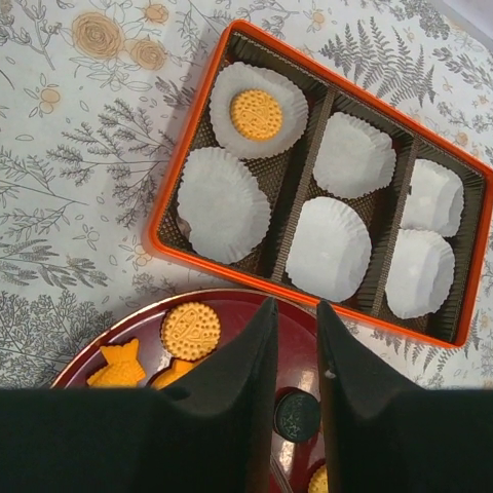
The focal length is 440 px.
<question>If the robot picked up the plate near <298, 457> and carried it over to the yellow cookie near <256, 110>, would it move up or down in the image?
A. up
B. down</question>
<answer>A.</answer>
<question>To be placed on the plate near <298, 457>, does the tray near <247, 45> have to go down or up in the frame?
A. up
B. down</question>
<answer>B.</answer>
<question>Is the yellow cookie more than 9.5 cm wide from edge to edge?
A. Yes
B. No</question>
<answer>B.</answer>
